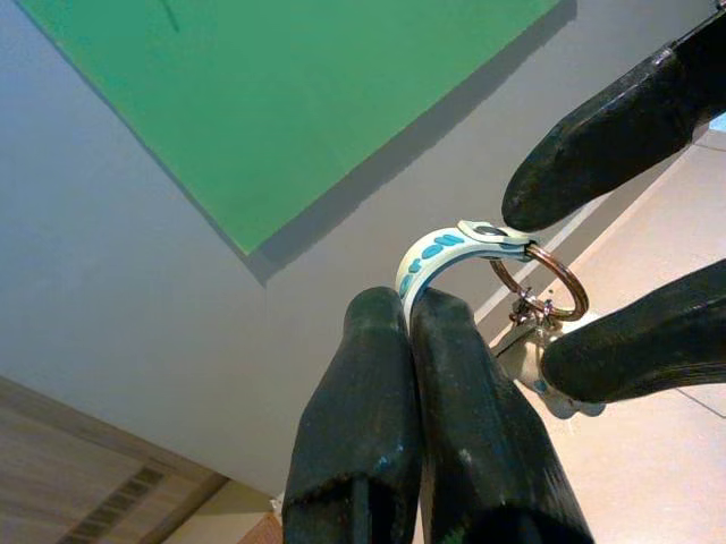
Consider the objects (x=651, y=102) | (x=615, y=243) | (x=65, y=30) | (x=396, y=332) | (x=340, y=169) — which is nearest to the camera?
(x=396, y=332)

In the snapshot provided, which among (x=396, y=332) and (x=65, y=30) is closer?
(x=396, y=332)

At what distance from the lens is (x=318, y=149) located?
538mm

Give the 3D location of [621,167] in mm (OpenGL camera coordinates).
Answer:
(69, 30, -122)

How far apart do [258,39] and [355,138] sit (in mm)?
160

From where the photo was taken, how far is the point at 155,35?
15.85 inches

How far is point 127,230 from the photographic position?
1.568 feet

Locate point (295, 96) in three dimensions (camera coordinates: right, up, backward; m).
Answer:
(-0.072, 0.195, -0.495)

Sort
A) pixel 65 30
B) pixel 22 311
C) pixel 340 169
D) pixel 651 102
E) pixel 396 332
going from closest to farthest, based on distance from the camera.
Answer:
pixel 396 332 < pixel 651 102 < pixel 65 30 < pixel 22 311 < pixel 340 169

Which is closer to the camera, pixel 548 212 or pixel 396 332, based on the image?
pixel 396 332

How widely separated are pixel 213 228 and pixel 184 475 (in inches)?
22.73

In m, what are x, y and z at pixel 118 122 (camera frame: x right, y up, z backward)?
(-0.226, 0.144, -0.427)

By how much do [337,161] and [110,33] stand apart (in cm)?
26.1

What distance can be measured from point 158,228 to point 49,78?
0.539 feet

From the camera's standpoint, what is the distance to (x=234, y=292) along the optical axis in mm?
582

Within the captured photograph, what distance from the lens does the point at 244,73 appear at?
0.457 m

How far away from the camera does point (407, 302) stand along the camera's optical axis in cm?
9.5

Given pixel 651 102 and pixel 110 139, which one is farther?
pixel 110 139

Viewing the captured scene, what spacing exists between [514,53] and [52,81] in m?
0.567

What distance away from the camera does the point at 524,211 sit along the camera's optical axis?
0.122 metres

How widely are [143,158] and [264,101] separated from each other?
0.439 ft

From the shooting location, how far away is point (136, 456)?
0.799 metres

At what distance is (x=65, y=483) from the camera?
2.461ft
